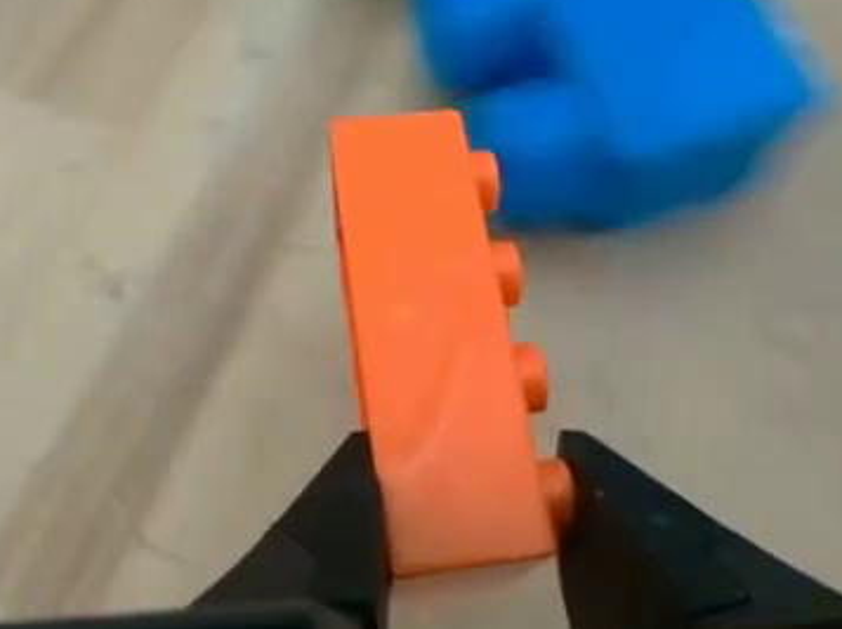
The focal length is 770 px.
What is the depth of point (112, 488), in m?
0.149
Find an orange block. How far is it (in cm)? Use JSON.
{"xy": [451, 382], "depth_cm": 9.2}
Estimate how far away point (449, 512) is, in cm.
8.6
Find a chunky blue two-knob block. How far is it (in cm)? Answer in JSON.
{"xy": [609, 50], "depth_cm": 13.6}
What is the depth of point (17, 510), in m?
0.149
